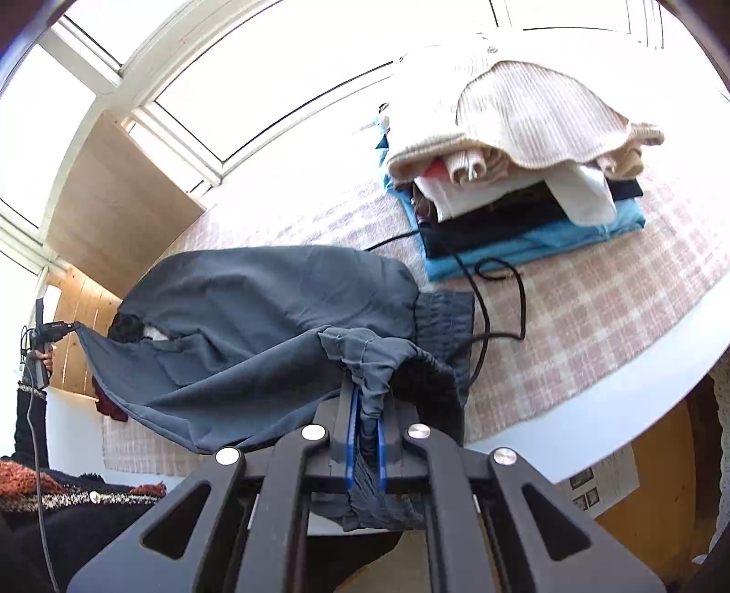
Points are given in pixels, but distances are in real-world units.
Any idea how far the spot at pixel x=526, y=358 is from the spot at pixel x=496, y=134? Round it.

19 centimeters

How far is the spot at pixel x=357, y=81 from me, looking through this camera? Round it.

52 centimeters

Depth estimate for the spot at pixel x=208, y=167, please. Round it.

60 centimeters

